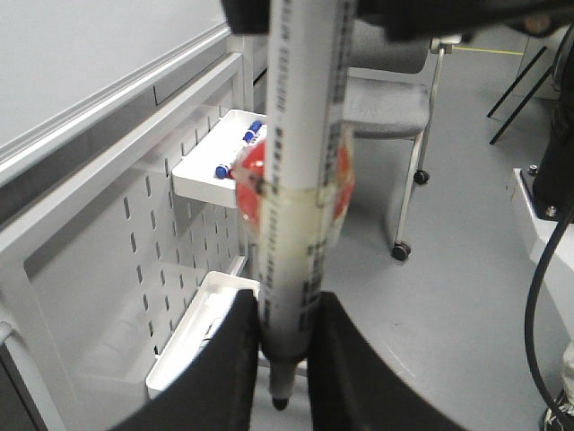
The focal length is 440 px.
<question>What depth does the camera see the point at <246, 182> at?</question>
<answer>Close to 102mm.</answer>
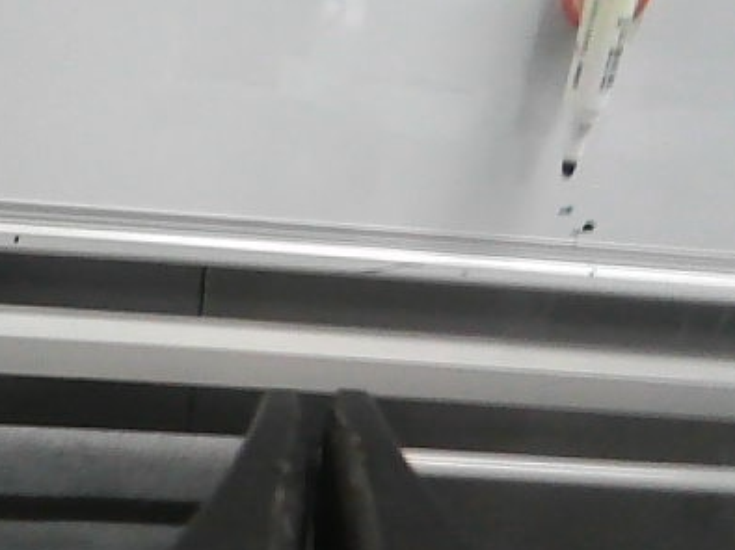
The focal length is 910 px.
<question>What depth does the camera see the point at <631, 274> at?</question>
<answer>Close to 363mm.</answer>
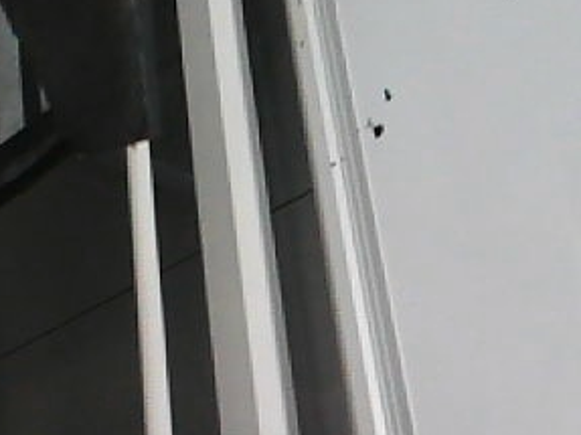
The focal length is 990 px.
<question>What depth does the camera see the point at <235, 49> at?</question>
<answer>Close to 390mm.</answer>
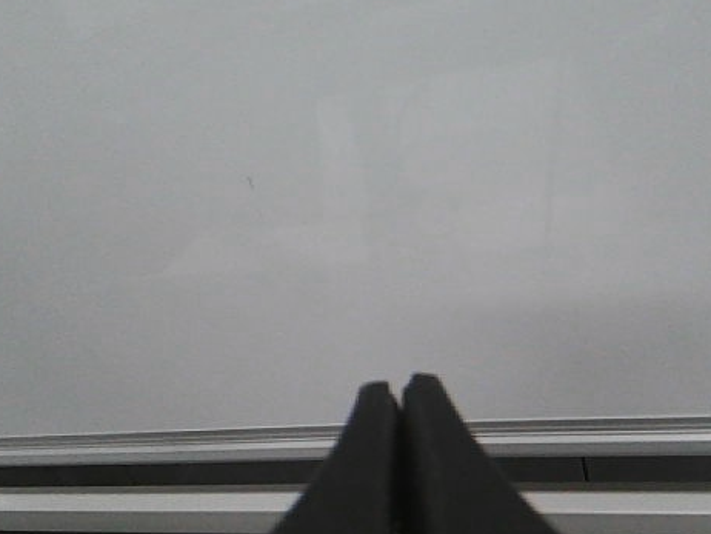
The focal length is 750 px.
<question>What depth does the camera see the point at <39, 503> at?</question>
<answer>Close to 493mm.</answer>
